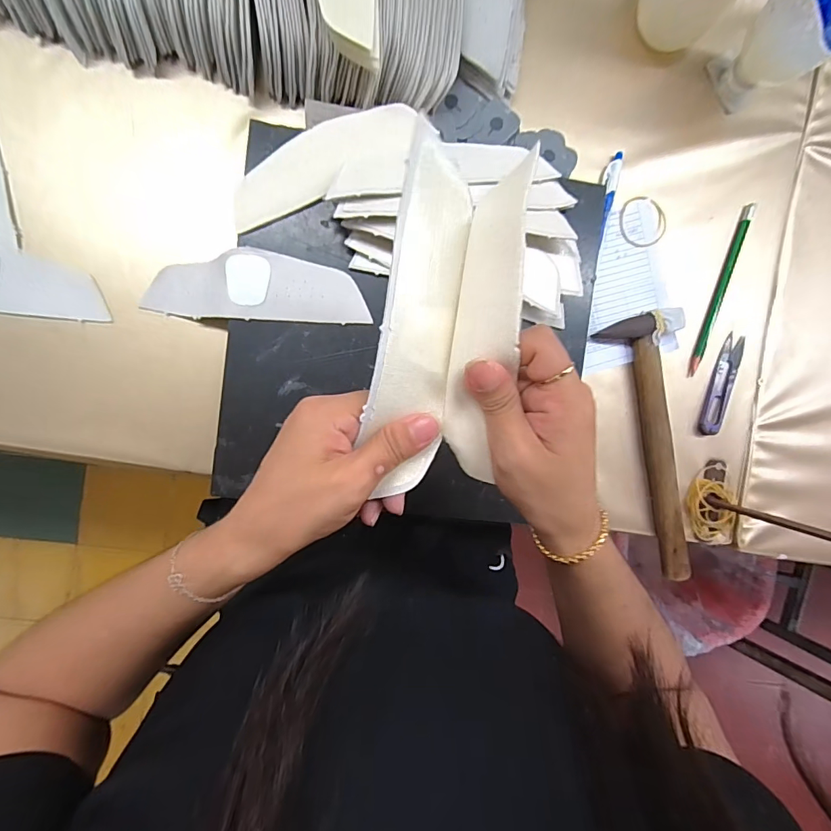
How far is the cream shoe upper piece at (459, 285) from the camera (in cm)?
21.8
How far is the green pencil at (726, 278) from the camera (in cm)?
41.9
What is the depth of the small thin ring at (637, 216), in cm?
41.0
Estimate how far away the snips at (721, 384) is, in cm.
42.5
